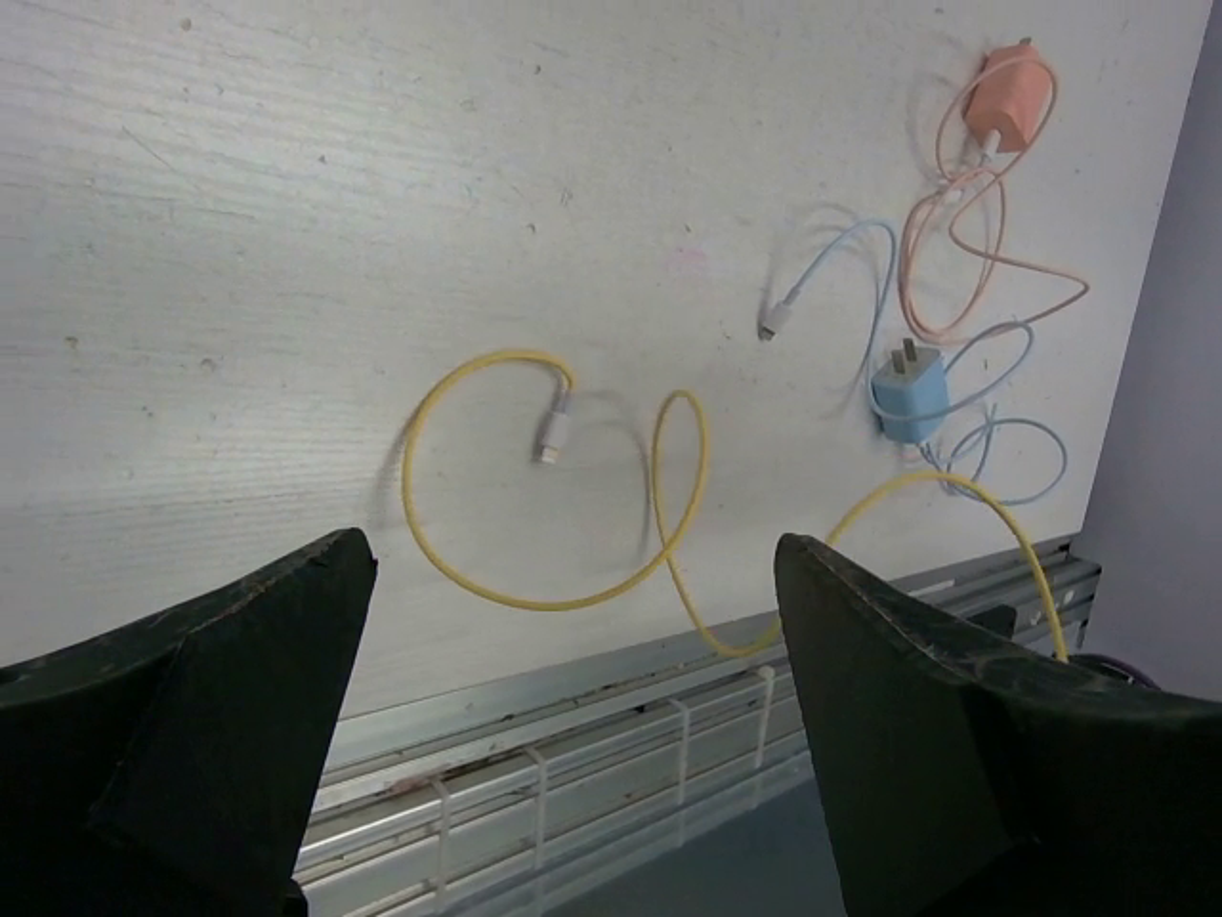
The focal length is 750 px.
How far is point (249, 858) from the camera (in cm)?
10.0
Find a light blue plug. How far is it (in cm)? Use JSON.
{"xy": [909, 386], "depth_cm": 43.0}
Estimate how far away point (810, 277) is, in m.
0.391
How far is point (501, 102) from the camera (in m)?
0.265
